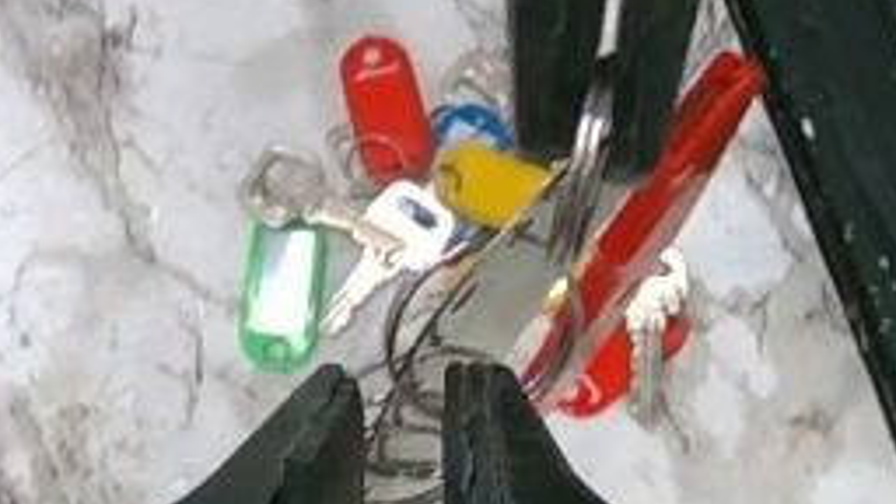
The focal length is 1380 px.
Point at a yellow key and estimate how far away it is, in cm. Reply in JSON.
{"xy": [484, 187], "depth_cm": 40.7}
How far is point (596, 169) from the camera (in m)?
0.148
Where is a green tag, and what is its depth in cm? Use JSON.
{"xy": [285, 295], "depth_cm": 40.7}
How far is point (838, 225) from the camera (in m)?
0.425
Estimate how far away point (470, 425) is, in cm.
12.3
